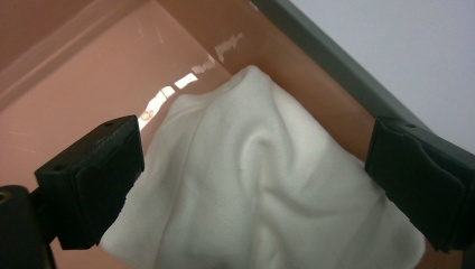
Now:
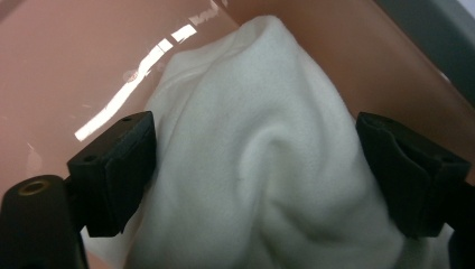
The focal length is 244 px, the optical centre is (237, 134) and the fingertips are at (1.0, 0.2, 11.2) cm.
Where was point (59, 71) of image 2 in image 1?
[84, 110]
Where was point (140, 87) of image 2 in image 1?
[151, 123]
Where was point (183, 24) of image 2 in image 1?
[186, 72]
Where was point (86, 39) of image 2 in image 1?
[108, 86]
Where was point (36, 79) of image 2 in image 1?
[64, 117]
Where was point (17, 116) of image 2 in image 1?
[45, 148]
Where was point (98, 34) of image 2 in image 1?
[117, 81]
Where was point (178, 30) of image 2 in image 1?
[182, 78]
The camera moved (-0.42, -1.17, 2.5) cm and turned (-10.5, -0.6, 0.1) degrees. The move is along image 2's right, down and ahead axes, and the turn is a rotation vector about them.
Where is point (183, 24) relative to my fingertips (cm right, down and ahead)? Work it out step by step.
In image 1: (186, 72)
Lens distortion: small
Without the rotation = (186, 72) rotated by (10.5, 0.6, -0.1) degrees = (185, 22)
Parallax in x = 185 - 183 = 2 px, too small to triangulate
Depth by eye ~ 15.1 cm
Right of the camera = (x - centre x) * depth / focal length = (183 - 237) * 15.1 / 244 = -3.3 cm
Down from the camera = (y - centre y) * depth / focal length = (24 - 134) * 15.1 / 244 = -6.8 cm
From the fingertips = (right, down, depth) - fingertips = (-3.3, -6.8, 15.1) - (1.0, 0.2, 11.2) = (-4.3, -7.0, 3.9) cm
Between the fingers? no
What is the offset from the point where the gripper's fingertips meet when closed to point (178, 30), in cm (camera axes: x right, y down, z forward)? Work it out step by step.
In image 1: (182, 78)
Lens distortion: small
Without the rotation = (182, 78) rotated by (10.5, 0.6, -0.1) degrees = (181, 29)
Parallax in x = 181 - 178 = 3 px, too small to triangulate
Depth by eye ~ 15.1 cm
Right of the camera = (x - centre x) * depth / focal length = (178 - 237) * 15.1 / 244 = -3.7 cm
Down from the camera = (y - centre y) * depth / focal length = (30 - 134) * 15.1 / 244 = -6.4 cm
From the fingertips = (right, down, depth) - fingertips = (-3.7, -6.4, 15.1) - (1.0, 0.2, 11.2) = (-4.7, -6.6, 3.9) cm
Between the fingers? no
